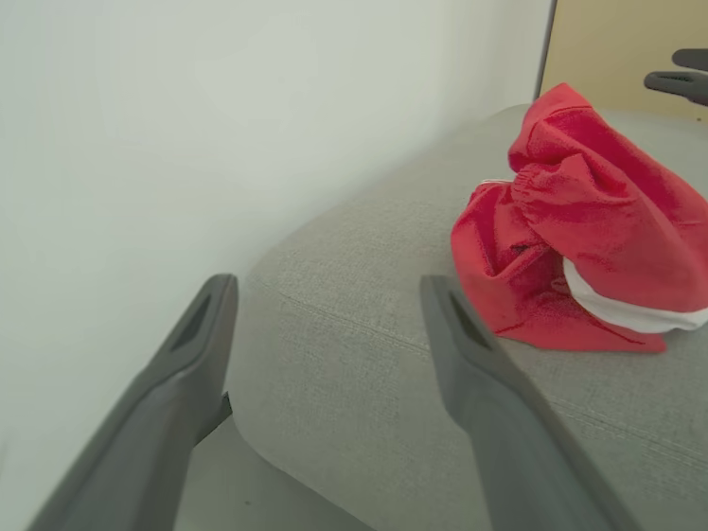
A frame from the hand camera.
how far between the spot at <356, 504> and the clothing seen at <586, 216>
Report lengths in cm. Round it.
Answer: 33 cm
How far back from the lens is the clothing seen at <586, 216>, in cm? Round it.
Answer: 29 cm
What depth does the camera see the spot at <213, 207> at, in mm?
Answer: 544 mm
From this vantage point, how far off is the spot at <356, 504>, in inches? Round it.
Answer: 18 in
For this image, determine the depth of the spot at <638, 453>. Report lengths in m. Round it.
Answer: 0.30 m
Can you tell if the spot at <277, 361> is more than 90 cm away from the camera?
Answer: Nope
